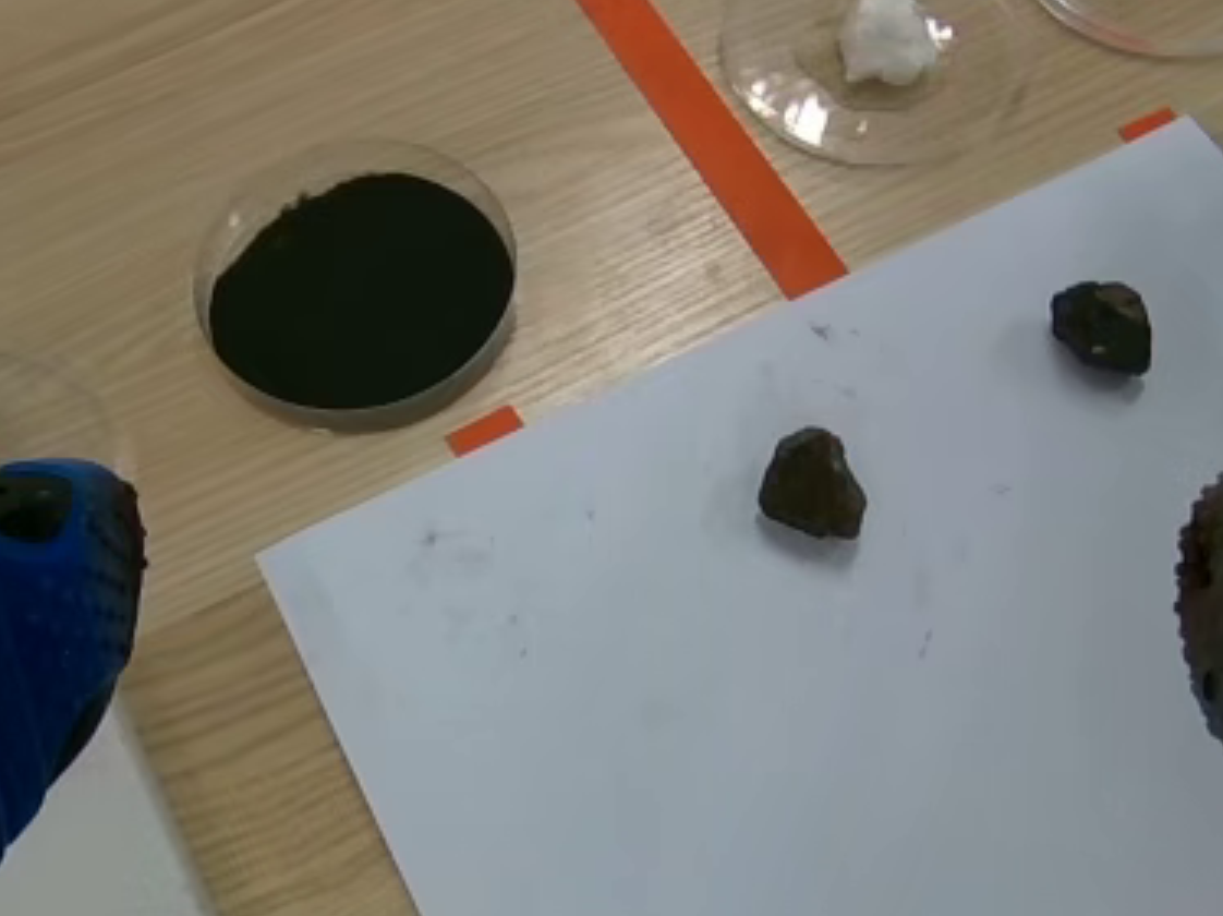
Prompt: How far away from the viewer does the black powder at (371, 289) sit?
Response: About 14.0 inches.

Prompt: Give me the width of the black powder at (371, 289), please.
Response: About 3.2 inches.

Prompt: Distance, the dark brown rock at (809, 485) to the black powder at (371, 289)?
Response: About 5.2 inches.

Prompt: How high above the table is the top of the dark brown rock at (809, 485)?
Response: About 0.8 inches.

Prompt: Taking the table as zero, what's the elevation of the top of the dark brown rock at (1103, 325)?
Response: About 0.8 inches.

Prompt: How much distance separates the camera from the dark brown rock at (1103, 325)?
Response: About 13.1 inches.

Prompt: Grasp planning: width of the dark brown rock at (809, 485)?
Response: About 1.0 inches.

